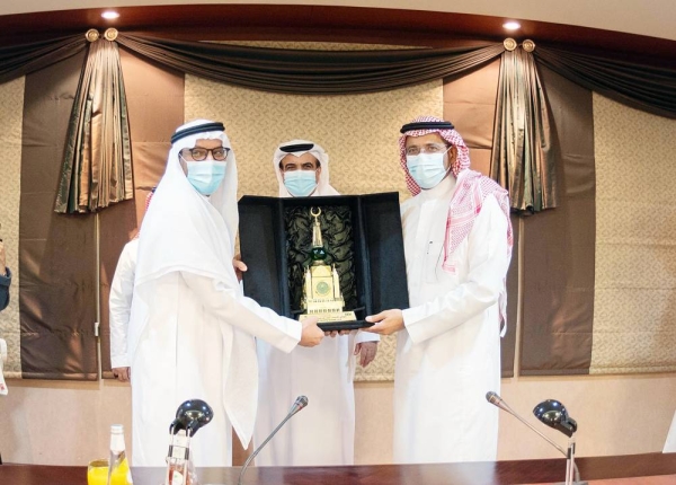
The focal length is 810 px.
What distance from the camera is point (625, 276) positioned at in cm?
512

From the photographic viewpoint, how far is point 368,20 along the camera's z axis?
15.3 ft

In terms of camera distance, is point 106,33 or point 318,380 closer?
point 318,380

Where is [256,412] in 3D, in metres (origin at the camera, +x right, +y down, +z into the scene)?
(-0.33, 0.68, 3.26)

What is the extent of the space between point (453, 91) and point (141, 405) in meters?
2.81

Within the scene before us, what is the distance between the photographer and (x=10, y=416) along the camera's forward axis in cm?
476

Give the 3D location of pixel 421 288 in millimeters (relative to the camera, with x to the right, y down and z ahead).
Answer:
(340, 185, 3293)

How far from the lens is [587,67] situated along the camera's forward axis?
4.97 meters

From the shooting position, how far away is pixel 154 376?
9.59 feet

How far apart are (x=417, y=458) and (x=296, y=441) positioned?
59 centimetres

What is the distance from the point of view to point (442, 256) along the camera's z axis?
3.27 meters

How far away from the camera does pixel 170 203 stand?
302 centimetres

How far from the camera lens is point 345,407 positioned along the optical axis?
11.8 feet

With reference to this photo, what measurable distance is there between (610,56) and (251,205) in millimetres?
2941

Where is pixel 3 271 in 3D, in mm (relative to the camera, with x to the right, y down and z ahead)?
(-1624, 140, 3953)

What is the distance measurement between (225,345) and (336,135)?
2.10 metres

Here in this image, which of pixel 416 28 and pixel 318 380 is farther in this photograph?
pixel 416 28

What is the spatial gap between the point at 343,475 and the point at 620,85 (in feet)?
12.3

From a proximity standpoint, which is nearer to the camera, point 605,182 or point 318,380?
point 318,380

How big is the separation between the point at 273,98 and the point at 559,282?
6.75 feet

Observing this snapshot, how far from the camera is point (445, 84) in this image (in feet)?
16.0
